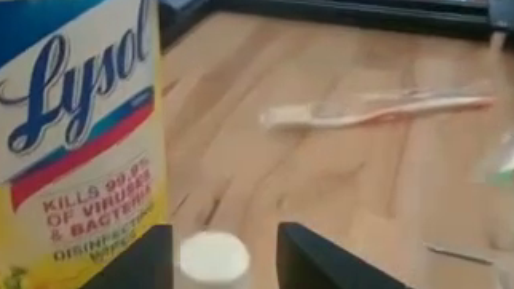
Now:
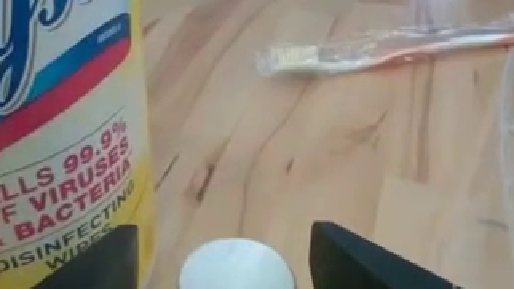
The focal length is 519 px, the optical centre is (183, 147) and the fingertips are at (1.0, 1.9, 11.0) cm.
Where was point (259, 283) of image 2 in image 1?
[227, 256]
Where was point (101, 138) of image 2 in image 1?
[131, 168]
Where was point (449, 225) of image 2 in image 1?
[405, 252]
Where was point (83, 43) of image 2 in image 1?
[123, 106]
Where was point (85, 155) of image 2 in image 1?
[120, 180]
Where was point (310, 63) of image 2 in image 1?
[303, 119]
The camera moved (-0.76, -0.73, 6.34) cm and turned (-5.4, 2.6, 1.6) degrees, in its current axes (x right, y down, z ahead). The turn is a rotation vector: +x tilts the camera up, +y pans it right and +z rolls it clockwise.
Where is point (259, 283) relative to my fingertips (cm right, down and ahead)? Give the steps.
In image 1: (227, 256)
Lens distortion: small
Corrected for the turn = (227, 256) rotated by (5.4, -2.6, -1.6) degrees = (205, 205)
Parallax in y = 205 - 283 = -78 px
Pixels from centre = 205 - 147 = 58 px
Depth = (focal length · move down - pixels from centre · move ahead) / parallax = (519 · (-0.73) - 58 · 6.34) / (-78) = (-378.87 - 367.72) / (-78) = -746.59 / (-78) = 9.6 cm
Right of the camera = (x - centre x) · depth / focal length = (259 - 183) · 9.6 / 519 = 1.4 cm
Down from the camera = (y - centre y) · depth / focal length = (283 - 147) · 9.6 / 519 = 2.5 cm
From the fingertips = (right, down, depth) - fingertips = (1.4, 2.5, 9.6) - (1.0, 1.9, 11.0) = (0.4, 0.6, -1.4) cm
If I closed now, would that point be between the fingertips? yes
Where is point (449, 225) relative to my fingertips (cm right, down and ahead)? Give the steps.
In image 1: (405, 252)
Lens distortion: small
Corrected for the turn = (405, 252) rotated by (5.4, -2.6, -1.6) degrees = (377, 195)
Parallax in x = 377 - 449 = -72 px
Pixels from centre = 377 - 183 = 194 px
Depth = (focal length · move right - pixels from centre · move ahead) / parallax = (519 · (-0.76) - 194 · 6.34) / (-72) = (-394.44 - 1229.96) / (-72) = -1624.4 / (-72) = 22.6 cm
Right of the camera = (x - centre x) · depth / focal length = (449 - 183) · 22.6 / 519 = 11.6 cm
Down from the camera = (y - centre y) · depth / focal length = (225 - 147) · 22.6 / 519 = 3.4 cm
From the fingertips = (right, down, depth) - fingertips = (11.6, 3.4, 22.6) - (1.0, 1.9, 11.0) = (10.6, 1.5, 11.6) cm
If I closed now, would that point be between the fingertips? no
